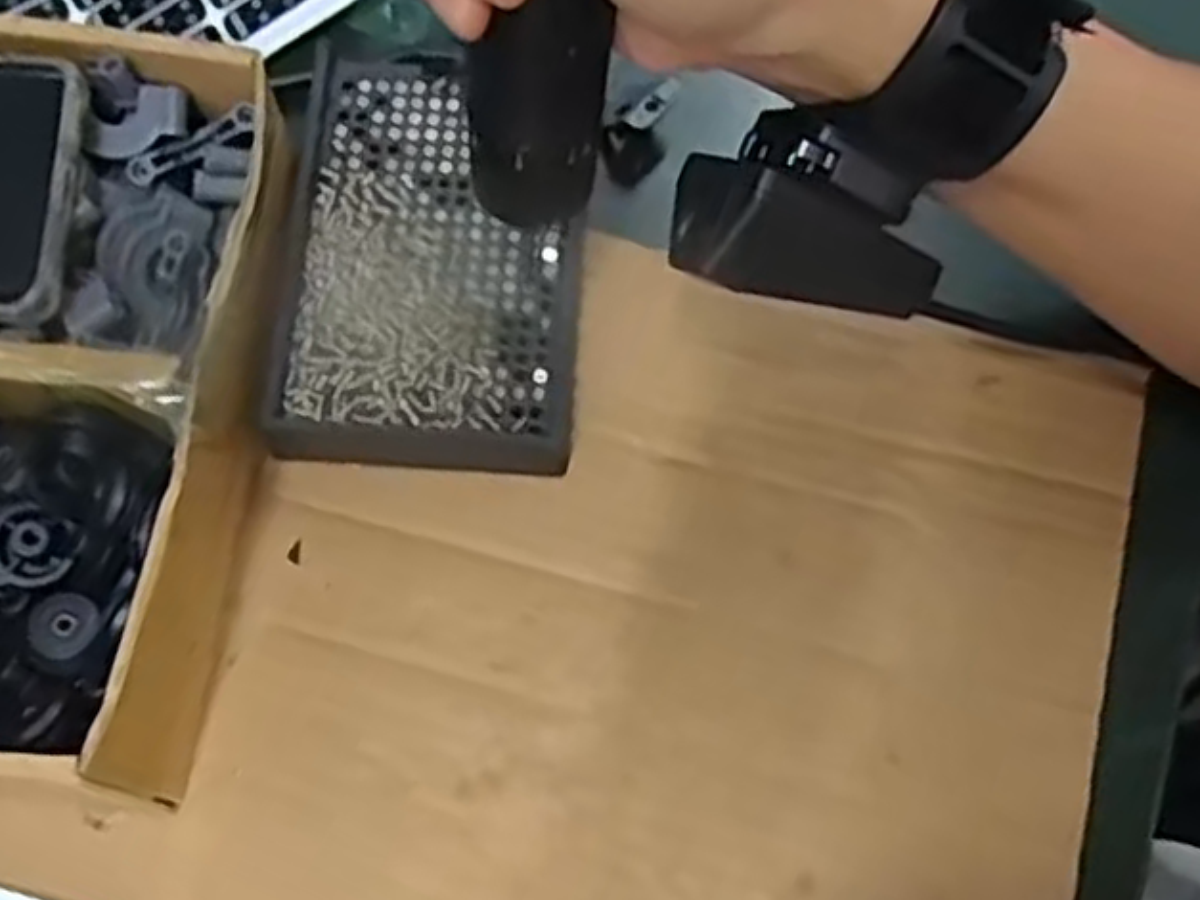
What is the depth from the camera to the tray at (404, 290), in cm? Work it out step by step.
Edges: (431, 57), (431, 470)
Physical size parallel to the image plane ≈ 12.9 cm
Apparent size = 470 - 57 = 413 px
Focal length ≈ 1190 px
Distance = focal length · physical size / apparent size = 1190 · 12.9 / 413 = 37.2 cm
